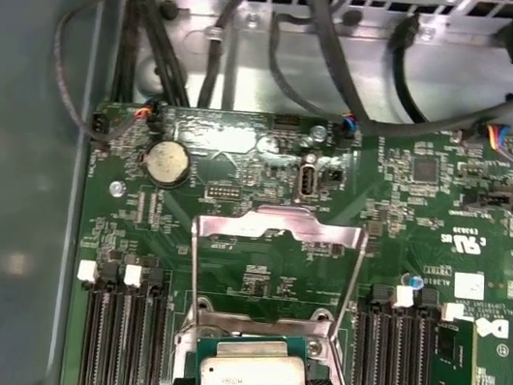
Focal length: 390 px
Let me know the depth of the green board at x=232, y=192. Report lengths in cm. Roughly 18.3 cm.
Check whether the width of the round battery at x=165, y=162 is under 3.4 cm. Yes.
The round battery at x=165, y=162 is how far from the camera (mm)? Its depth is about 180 mm.
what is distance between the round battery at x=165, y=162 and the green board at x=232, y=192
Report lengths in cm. It's about 3.4 cm.
